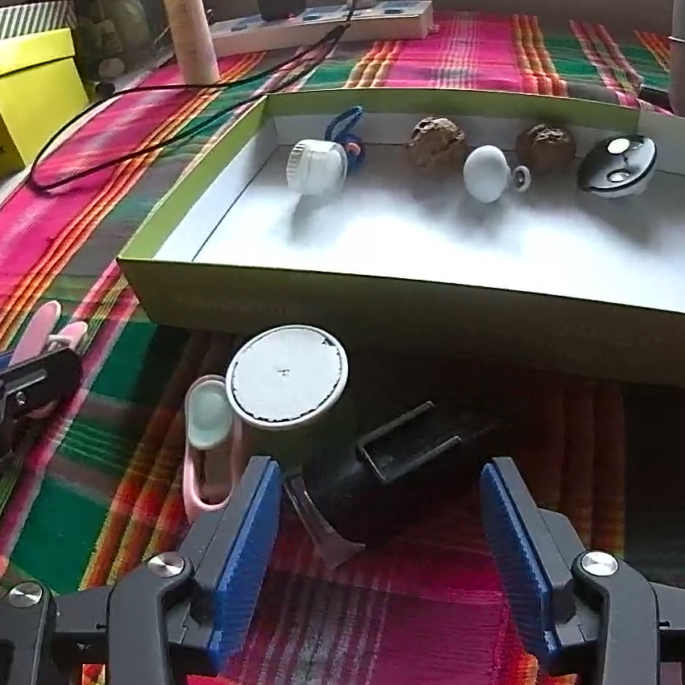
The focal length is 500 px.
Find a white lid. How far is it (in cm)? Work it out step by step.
Pixel: (293, 369)
Edges: (235, 410), (338, 342)
Apparent span = √((338 − 235)² + (410 − 342)²) = 123 px
True span ≈ 3.3 cm
Depth = focal length × true span ÷ apparent span = 500 × 3.3 ÷ 123 = 13.4 cm
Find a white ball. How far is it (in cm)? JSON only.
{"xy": [485, 170], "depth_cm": 20.1}
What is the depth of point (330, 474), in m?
0.121
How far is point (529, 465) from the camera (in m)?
0.138
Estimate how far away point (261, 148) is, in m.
0.253
